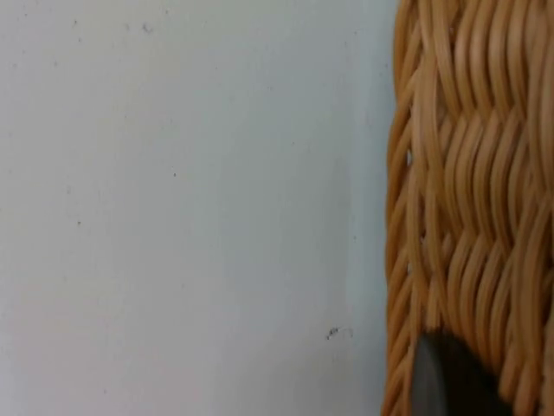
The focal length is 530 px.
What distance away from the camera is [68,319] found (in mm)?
174

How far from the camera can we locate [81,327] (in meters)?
0.177

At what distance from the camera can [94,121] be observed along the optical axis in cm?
17.1

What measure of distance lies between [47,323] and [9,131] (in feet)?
0.199

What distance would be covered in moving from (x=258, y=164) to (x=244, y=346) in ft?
0.245

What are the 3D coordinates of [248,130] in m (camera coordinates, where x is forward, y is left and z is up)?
(0.203, 0.012, 0.033)

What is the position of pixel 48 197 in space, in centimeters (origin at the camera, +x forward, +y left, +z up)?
(16.5, 7.2, 0.6)

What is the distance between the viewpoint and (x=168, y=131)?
186 mm

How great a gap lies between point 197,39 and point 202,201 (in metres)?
0.058

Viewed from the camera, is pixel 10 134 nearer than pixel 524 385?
No

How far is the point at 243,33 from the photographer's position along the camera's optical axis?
0.643ft

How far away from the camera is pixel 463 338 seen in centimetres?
10.8

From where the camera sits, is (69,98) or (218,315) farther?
(218,315)

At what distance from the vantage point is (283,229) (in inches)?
8.57

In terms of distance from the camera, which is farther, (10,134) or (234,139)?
(234,139)

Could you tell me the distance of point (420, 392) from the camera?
0.112 m

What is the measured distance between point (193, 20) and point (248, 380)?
0.141 m
